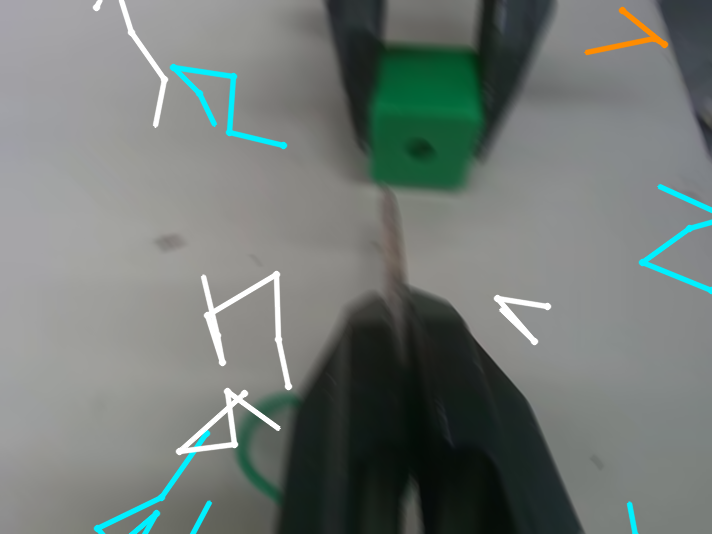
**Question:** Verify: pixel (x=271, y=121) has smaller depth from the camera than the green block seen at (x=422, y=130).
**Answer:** no

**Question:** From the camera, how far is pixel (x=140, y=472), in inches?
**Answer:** 3.7 inches

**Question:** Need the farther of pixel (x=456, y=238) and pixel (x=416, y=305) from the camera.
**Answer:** pixel (x=456, y=238)

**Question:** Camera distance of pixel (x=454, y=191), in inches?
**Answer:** 5.2 inches

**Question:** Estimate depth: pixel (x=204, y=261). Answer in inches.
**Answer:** 4.7 inches

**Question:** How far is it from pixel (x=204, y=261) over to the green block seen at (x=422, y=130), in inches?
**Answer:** 2.6 inches

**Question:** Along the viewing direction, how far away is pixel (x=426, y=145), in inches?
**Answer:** 4.8 inches

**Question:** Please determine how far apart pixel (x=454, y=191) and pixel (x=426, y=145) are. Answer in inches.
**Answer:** 0.7 inches

